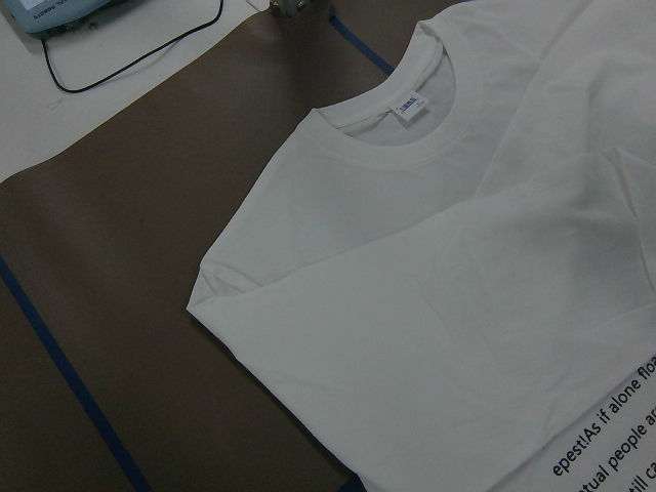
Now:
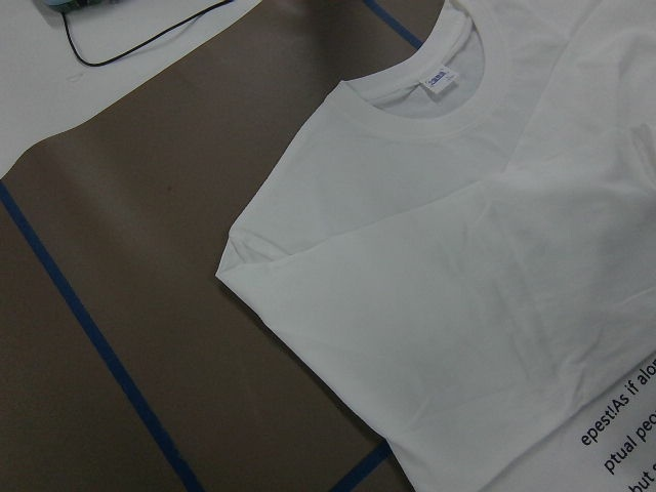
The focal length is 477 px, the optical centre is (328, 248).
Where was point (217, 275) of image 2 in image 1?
[188, 308]
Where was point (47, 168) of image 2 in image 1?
[20, 202]
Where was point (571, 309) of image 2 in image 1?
[540, 338]
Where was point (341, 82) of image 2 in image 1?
[313, 110]
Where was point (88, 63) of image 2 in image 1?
[67, 89]
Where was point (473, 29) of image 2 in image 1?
[443, 54]
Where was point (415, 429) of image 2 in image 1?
[385, 464]
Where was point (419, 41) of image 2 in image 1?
[391, 67]
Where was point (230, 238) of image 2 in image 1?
[201, 270]
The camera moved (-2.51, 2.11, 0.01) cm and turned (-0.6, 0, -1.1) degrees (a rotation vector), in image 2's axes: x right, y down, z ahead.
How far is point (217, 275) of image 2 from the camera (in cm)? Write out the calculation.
Match in image 1: (188, 308)
Lens distortion: small
With the camera's turn undone = (188, 308) rotated by (0.6, 0, 1.1) degrees = (187, 300)
Parallax in x = 187 - 217 = -30 px
Pixels from centre = 187 - 328 = -141 px
Depth = (focal length * move right - pixels from centre * move ahead) / parallax = (477 * (-2.51) - (-141) * 0.01) / (-30) = (-1197.27 - (-1.41)) / (-30) = -1195.86 / (-30) = 39.9 cm
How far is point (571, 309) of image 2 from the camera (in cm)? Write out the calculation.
Match in image 1: (540, 338)
Lens distortion: small
With the camera's turn undone = (540, 338) rotated by (0.6, 0, 1.1) degrees = (538, 337)
Parallax in x = 538 - 571 = -33 px
Pixels from centre = 538 - 328 = 210 px
Depth = (focal length * move right - pixels from centre * move ahead) / parallax = (477 * (-2.51) - 210 * 0.01) / (-33) = (-1197.27 - 2.1) / (-33) = -1199.37 / (-33) = 36.3 cm
